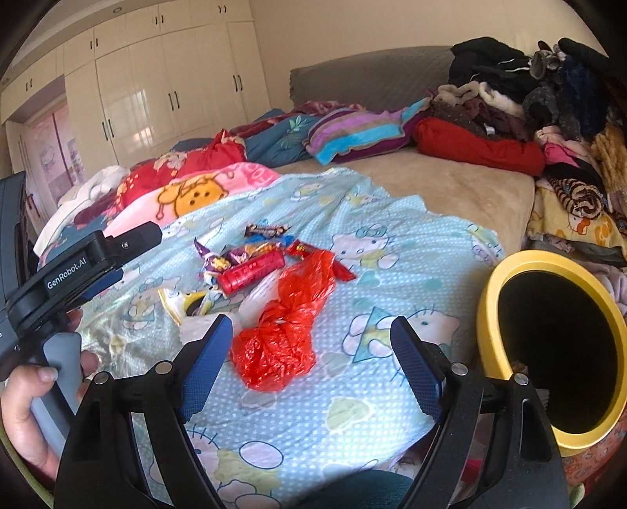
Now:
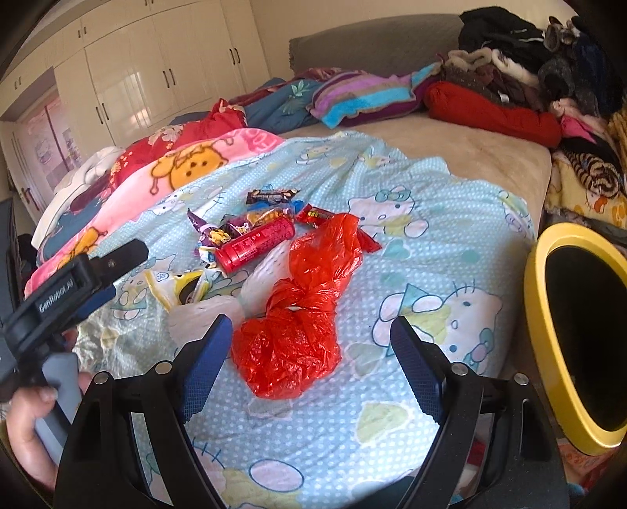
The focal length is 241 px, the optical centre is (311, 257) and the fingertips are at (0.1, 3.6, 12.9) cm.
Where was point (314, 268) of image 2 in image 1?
[297, 292]
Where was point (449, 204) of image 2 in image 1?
[419, 239]
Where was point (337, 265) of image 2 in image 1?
[315, 290]
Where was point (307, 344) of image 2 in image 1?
[288, 348]
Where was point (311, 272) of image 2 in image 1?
[294, 295]
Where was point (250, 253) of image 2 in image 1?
[247, 279]
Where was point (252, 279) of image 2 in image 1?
[248, 300]
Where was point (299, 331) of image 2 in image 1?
[283, 338]
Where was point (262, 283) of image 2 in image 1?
[256, 303]
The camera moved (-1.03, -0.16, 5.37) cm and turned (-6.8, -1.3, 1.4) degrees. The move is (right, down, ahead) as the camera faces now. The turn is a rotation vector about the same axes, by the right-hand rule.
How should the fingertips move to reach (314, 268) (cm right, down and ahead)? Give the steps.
In image 1: (297, 292)
Lens distortion: small
With the camera's turn undone = (297, 292) rotated by (6.8, 1.3, -1.4) degrees = (303, 263)
Disparity in x = 303 − 314 = -11 px
Pixels from centre = 303 − 311 = -8 px
Depth = (focal length × move right − pixels from centre × move ahead) / disparity = (241 × (-1.03) − (-8) × 5.37) / (-11) = (-248.23 − (-42.96)) / (-11) = -205.27 / (-11) = 18.7 cm
Right of the camera = (x − centre x) × depth / focal length = (314 − 311) × 18.7 / 241 = 0.2 cm
Down from the camera = (y − centre y) × depth / focal length = (268 − 257) × 18.7 / 241 = 0.9 cm
From the fingertips = (right, down, depth) − fingertips = (0.2, 0.9, 18.7) − (0.1, 3.6, 12.9) = (0.1, -2.7, 5.8) cm
Between the fingers? no
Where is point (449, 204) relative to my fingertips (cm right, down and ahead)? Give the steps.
In image 1: (419, 239)
Lens distortion: too large to triangulate
Depth by eye ≈ 26.1 cm
Right of the camera ≈ 17.3 cm
Down from the camera ≈ -6.6 cm
From the fingertips = (right, down, depth) − fingertips = (17.3, -6.6, 26.1) − (0.1, 3.6, 12.9) = (17.2, -10.2, 13.2) cm
Between the fingers? no
